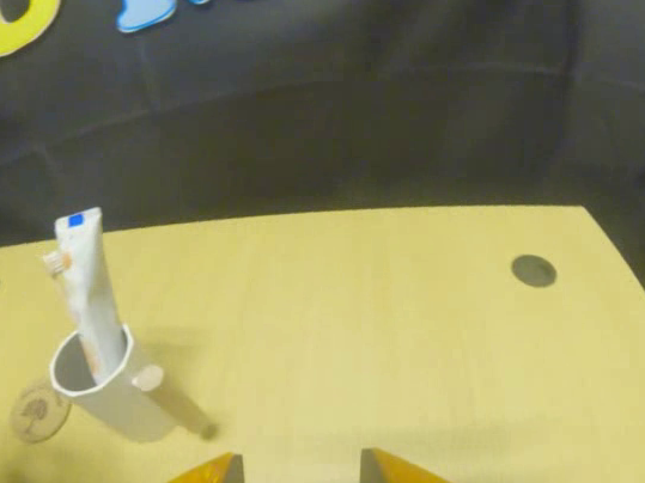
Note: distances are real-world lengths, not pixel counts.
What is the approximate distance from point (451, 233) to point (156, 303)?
0.389 meters

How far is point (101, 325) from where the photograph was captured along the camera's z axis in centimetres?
24.2

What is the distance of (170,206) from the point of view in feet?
2.329

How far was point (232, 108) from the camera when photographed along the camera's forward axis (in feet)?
1.910

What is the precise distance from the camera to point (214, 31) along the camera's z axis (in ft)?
1.663

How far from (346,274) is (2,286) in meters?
0.637

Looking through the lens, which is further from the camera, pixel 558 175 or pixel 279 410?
pixel 558 175

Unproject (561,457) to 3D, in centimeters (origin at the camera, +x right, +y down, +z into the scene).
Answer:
(19.8, 17.6, 22.5)

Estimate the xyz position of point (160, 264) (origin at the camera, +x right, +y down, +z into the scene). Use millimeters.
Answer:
(-228, 31, 530)

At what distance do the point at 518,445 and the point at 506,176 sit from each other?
47.2 cm

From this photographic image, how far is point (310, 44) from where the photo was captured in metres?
0.506

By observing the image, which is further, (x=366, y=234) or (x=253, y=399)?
(x=366, y=234)

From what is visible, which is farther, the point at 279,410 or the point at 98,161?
the point at 98,161

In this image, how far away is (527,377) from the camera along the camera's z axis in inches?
11.71

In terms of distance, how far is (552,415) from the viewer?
259mm

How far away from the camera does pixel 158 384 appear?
0.222 metres

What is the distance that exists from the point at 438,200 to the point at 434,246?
182 mm
